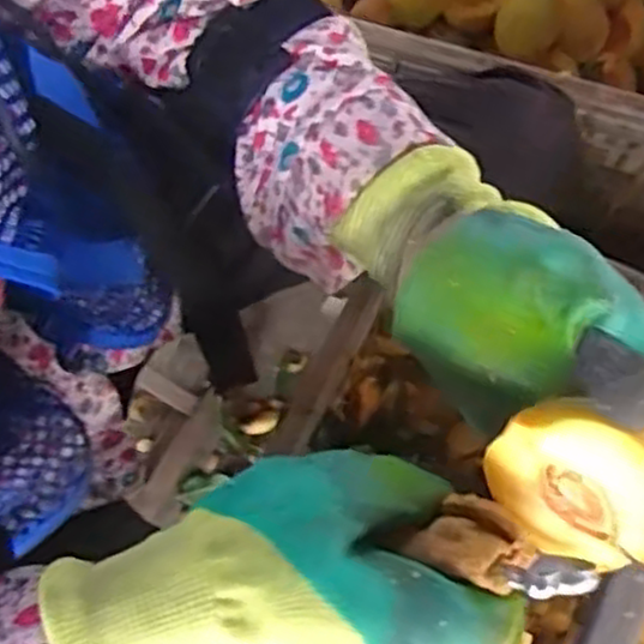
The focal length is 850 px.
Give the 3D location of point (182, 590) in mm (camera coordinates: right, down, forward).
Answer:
(-43, 83, 265)

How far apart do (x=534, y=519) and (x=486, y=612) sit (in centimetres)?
4.1

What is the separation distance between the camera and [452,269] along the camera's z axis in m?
0.288

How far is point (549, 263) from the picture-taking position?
10.29 inches

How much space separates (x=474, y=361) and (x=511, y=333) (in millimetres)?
26

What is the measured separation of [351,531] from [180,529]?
0.056m

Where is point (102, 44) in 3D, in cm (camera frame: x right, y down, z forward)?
(-9.3, -11.8, 36.9)

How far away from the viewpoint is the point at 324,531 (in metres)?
0.270

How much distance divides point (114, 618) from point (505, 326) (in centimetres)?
15.5

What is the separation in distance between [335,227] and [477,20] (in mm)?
542

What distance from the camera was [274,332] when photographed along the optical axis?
0.877m

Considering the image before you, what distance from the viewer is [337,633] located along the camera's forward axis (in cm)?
25.4

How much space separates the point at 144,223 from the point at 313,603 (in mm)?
269

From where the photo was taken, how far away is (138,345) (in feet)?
1.496

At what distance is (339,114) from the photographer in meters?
0.329

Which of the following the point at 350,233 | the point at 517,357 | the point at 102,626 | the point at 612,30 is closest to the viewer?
the point at 102,626

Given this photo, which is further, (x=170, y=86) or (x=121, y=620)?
(x=170, y=86)

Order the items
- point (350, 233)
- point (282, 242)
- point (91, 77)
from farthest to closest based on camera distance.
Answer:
point (91, 77), point (282, 242), point (350, 233)

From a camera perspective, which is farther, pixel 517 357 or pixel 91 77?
pixel 91 77

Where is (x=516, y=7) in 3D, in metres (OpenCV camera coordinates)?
(0.179, -0.289, 0.783)

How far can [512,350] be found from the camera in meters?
0.290

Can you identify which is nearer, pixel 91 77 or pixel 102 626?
pixel 102 626

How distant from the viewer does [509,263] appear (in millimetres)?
271
